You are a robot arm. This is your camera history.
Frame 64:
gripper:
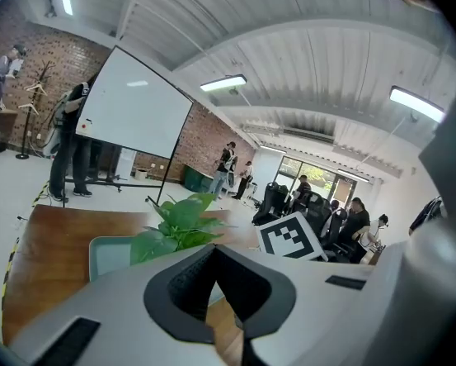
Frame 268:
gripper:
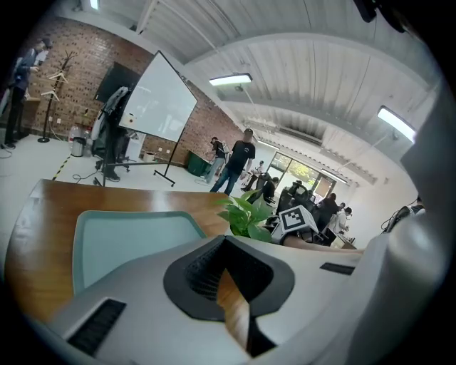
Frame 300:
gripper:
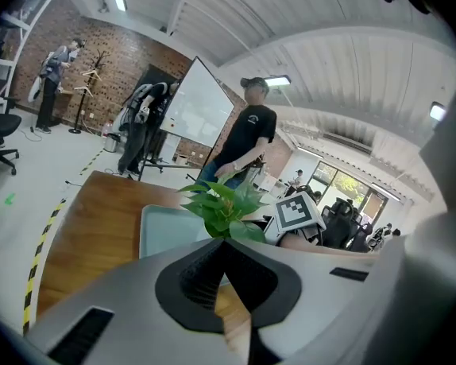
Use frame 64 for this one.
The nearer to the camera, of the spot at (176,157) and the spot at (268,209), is the spot at (268,209).
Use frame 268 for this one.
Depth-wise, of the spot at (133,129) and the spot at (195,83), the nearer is the spot at (133,129).
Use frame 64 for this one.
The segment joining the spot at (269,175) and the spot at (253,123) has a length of 7.0 ft.
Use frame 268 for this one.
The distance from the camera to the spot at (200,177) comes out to 11.9 ft.
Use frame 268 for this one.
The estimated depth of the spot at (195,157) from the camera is 11.0 ft.
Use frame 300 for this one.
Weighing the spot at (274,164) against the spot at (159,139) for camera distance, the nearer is the spot at (159,139).
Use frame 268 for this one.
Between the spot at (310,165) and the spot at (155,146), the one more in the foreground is the spot at (155,146).
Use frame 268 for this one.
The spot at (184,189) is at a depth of 7.4 ft.
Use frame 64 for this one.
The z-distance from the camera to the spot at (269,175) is 16.1 ft.
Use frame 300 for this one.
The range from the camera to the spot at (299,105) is 8.1 ft.
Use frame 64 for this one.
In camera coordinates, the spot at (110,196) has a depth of 4.7 ft.
